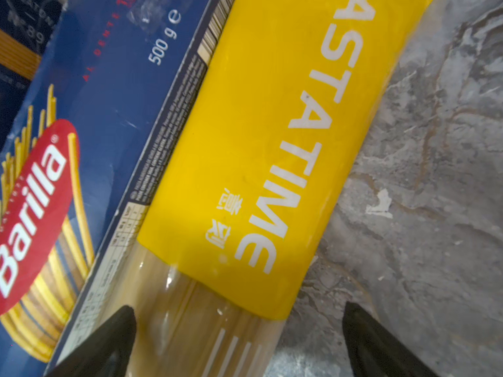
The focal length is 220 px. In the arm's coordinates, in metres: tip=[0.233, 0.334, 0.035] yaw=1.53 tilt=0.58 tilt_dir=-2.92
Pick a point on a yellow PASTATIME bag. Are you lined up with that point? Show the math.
Yellow PASTATIME bag: at (302, 64)
Spot straight below the gripper: (240, 318)
Error right in the picture ≈ 0.027 m
Error up in the picture ≈ 0.098 m
Picture right, in the arm's axes = (cos(yaw), sin(yaw)) = (cos(1.53), sin(1.53)) = (0.041, 0.999)
Picture up, in the arm's axes = (-sin(yaw), cos(yaw)) = (-0.999, 0.041)
Move = error right × picture right + error up × picture up = 0.027 × (0.041, 0.999) + 0.098 × (-0.999, 0.041) = (-0.097, 0.031) m
New position = tip + move = (0.233, 0.334) + (-0.097, 0.031) = (0.136, 0.365) m
Distance to move = √((-0.097)² + 0.031²) = 0.102 m
Lined up (within 0.02 m)? 0.102 ≥ 0.02, so no
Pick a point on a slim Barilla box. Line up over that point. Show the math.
Slim Barilla box: at (100, 120)
Spot straight below the gripper: (240, 318)
Error right in the picture ≈ -0.057 m
Error up in the picture ≈ 0.078 m
Picture right, in the arm's axes = (cos(yaw), sin(yaw)) = (cos(1.53), sin(1.53)) = (0.041, 0.999)
Picture up, in the arm's axes = (-sin(yaw), cos(yaw)) = (-0.999, 0.041)
Move = error right × picture right + error up × picture up = -0.057 × (0.041, 0.999) + 0.078 × (-0.999, 0.041) = (-0.080, -0.054) m
New position = tip + move = (0.233, 0.334) + (-0.080, -0.054) = (0.153, 0.280) m
Distance to move = √((-0.080)² + (-0.054)²) = 0.097 m
Lined up already (within 0.02 m)? 0.097 ≥ 0.02, so no
